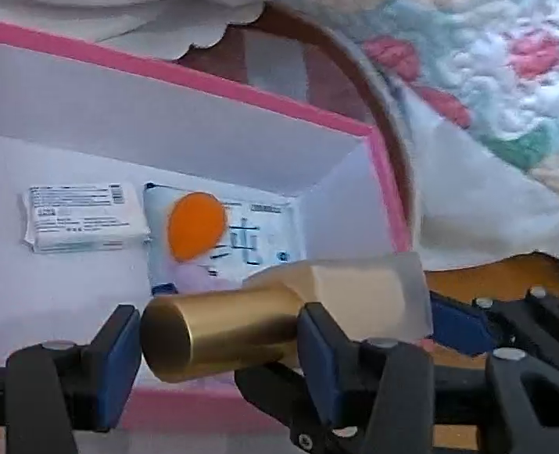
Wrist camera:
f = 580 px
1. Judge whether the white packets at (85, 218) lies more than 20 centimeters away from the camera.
yes
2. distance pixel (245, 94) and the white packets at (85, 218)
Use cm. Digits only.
12.9
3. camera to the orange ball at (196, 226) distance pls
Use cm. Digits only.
37.1
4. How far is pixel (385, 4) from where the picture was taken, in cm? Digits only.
35.1
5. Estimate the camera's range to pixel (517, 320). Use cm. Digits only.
20.4
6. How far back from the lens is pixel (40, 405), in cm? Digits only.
7.7
